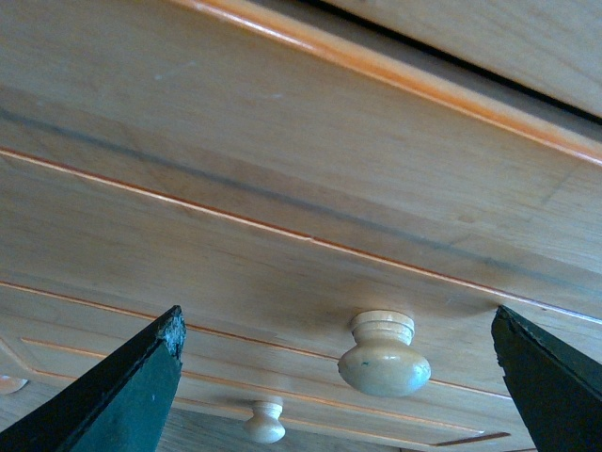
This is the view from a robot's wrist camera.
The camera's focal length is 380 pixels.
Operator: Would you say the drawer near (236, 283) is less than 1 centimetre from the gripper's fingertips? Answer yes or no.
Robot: no
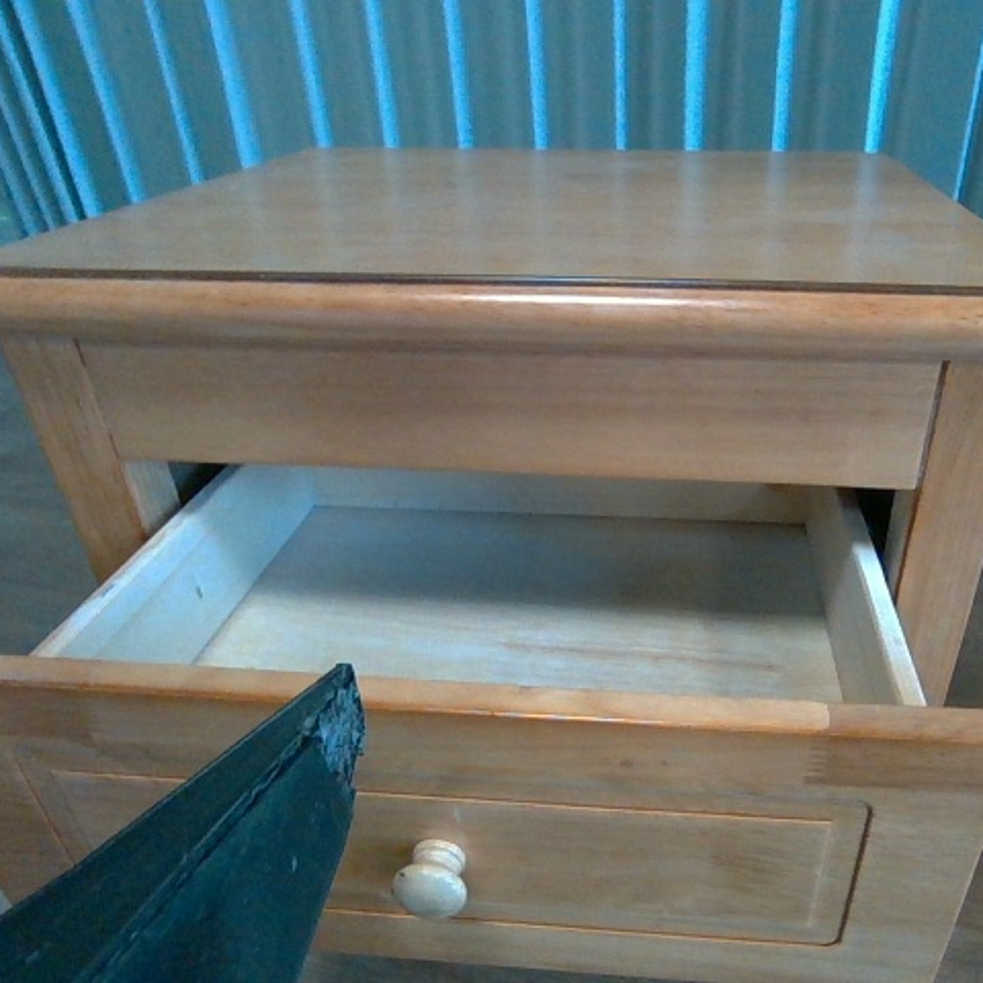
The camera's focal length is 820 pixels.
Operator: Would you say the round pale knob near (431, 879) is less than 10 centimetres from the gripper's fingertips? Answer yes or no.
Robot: no
